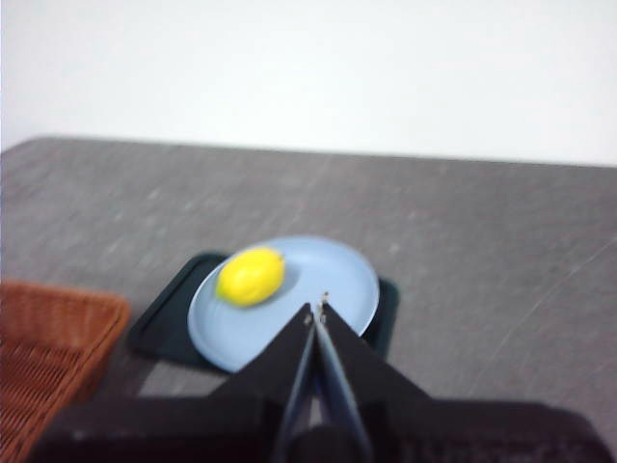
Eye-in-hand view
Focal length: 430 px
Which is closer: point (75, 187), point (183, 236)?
point (183, 236)
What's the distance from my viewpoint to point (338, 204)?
664 millimeters
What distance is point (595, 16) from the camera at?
602 millimeters
